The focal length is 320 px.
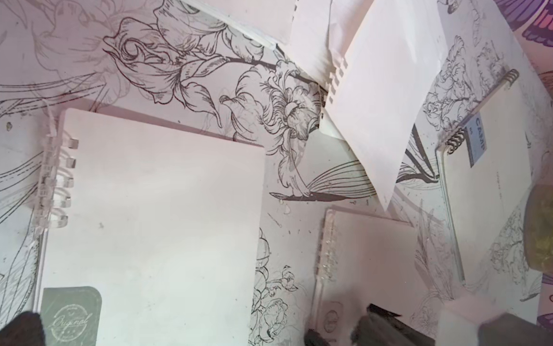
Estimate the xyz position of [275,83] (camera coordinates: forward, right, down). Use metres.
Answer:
(0.257, -0.003, -0.067)

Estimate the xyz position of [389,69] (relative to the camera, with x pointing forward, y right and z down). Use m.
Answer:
(0.360, 0.110, -0.101)

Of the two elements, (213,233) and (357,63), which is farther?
(357,63)

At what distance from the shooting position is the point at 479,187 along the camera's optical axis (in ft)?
1.727

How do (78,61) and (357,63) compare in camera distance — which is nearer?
(78,61)

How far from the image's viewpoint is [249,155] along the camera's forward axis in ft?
0.787

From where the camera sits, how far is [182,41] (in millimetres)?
198

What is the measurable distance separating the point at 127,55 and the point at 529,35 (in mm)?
694

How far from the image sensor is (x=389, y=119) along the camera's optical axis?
367mm

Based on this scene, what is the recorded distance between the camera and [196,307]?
0.705 ft

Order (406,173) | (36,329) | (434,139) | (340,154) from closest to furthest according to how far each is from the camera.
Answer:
(36,329), (340,154), (406,173), (434,139)

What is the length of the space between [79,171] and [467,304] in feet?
0.783

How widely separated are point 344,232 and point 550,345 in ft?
0.477

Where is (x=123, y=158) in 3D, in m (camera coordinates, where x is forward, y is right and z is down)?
(0.172, -0.089, -0.008)

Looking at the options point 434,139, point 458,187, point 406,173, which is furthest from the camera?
point 458,187

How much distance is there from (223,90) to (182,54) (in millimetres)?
38

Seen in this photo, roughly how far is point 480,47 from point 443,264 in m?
0.289

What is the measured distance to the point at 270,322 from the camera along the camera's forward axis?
0.878 feet

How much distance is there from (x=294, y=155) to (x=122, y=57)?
6.11 inches

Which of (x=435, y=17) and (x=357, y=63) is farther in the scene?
(x=435, y=17)

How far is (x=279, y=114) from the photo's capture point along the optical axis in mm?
261

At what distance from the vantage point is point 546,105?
2.398 feet

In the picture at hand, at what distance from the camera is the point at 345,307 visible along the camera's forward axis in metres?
0.335
